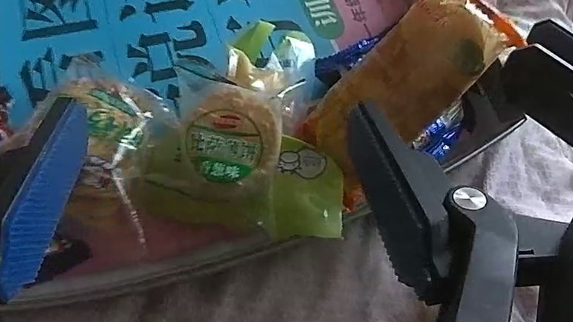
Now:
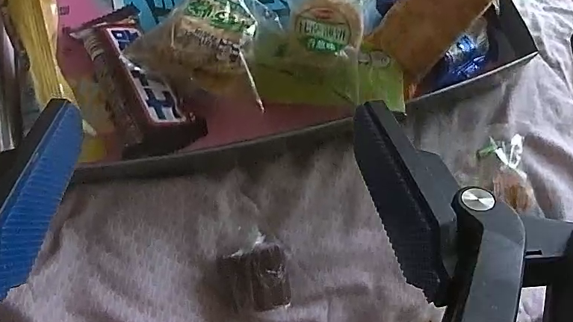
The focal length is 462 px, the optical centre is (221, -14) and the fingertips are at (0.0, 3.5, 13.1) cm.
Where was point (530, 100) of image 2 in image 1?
[512, 168]
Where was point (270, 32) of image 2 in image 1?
[167, 127]
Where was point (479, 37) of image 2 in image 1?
[452, 114]
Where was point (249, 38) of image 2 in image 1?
[131, 148]
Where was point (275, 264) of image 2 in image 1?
out of view
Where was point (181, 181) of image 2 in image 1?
[60, 312]
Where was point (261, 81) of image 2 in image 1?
[147, 203]
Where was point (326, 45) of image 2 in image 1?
[226, 169]
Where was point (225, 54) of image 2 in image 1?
[94, 178]
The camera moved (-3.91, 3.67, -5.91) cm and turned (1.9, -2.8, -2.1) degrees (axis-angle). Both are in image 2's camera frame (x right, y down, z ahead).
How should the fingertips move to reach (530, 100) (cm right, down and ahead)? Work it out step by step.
Match in image 1: (512, 168)
Lens distortion: too large to triangulate
Depth by eye ≈ 25.2 cm
Right of the camera ≈ 20.6 cm
Down from the camera ≈ 7.7 cm
Offset = (right, down, depth) - fingertips = (20.6, 7.7, 25.2) - (0.0, 3.5, 13.1) = (20.6, 4.2, 12.1) cm
Would closing now pinch that exact spot? no
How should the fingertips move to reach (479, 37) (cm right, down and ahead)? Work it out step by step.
Match in image 1: (452, 114)
Lens distortion: significant, but it mostly cancels in the depth
Without the rotation = (452, 114) rotated by (-1.9, 2.8, 2.1) degrees = (478, 143)
Parallax in y = 143 - 37 = 106 px
Pixels from centre = 143 - (-14) = 157 px
Depth = (focal length × move down - pixels from centre × move ahead) / parallax = (462 × 3.67 - 157 × (-5.91)) / 106 = (1695.54 - (-927.87)) / 106 = 2623.41 / 106 = 24.7 cm
Right of the camera ≈ 15.6 cm
Down from the camera ≈ 3.1 cm
Offset = (right, down, depth) - fingertips = (15.6, 3.1, 24.7) - (0.0, 3.5, 13.1) = (15.6, -0.4, 11.6) cm
Would closing now pinch that exact spot? no
